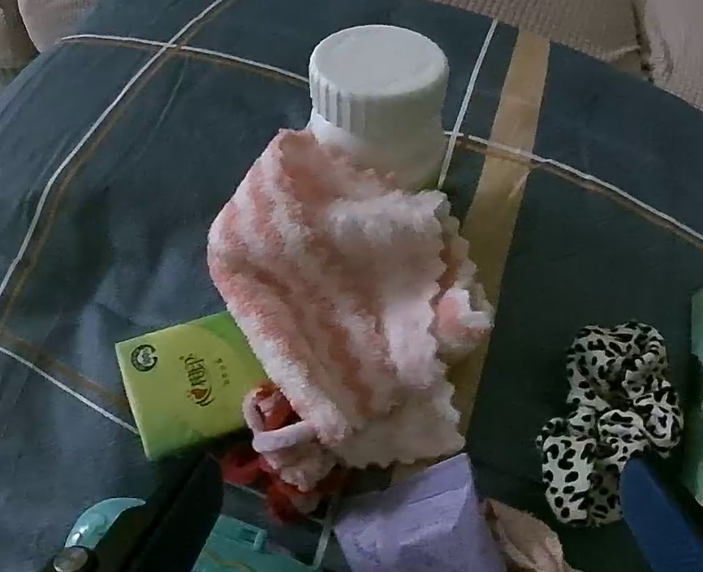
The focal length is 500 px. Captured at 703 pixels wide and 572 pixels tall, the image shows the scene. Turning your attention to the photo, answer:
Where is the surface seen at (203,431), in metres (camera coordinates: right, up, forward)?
(-0.057, -0.053, 0.178)

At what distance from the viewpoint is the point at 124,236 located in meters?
0.24

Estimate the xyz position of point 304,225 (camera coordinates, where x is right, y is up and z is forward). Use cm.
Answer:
(-1.7, 2.2, 17.8)

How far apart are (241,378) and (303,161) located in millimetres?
84

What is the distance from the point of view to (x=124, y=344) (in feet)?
0.60

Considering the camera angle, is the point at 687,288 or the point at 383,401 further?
the point at 687,288

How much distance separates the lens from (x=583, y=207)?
250 mm

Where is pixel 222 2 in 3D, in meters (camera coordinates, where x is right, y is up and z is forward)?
(-0.104, 0.214, 0.328)

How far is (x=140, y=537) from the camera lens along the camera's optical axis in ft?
0.25

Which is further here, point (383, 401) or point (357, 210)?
point (383, 401)

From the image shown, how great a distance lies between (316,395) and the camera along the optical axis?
0.17 m

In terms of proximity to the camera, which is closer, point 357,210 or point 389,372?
point 357,210

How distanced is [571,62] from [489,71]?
7.7cm

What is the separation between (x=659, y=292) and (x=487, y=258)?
99 millimetres

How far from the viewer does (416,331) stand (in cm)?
18.6

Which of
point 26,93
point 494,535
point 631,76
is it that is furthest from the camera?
point 631,76

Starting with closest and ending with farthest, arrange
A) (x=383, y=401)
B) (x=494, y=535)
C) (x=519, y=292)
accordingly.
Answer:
(x=494, y=535)
(x=383, y=401)
(x=519, y=292)

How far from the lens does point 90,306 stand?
0.727 feet

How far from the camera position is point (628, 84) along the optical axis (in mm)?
313

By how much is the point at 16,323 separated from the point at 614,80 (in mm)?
414

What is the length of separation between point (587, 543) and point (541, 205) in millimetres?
171

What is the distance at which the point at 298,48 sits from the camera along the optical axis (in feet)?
0.99

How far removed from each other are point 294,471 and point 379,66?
0.14 meters
